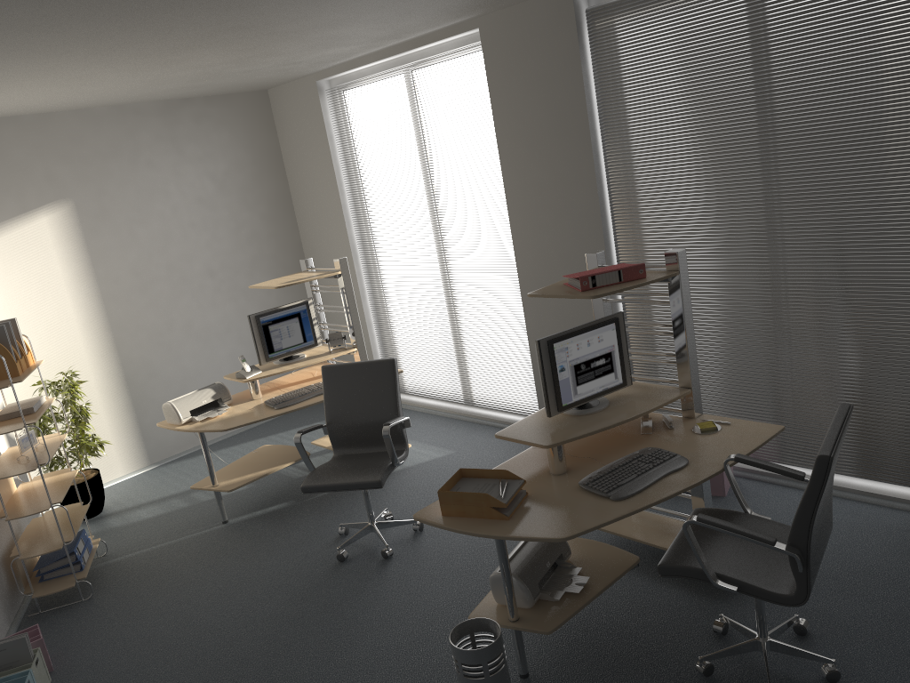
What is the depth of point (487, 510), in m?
3.320
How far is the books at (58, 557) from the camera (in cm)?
489.2
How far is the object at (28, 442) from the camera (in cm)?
472.2
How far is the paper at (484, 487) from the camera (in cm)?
334.0
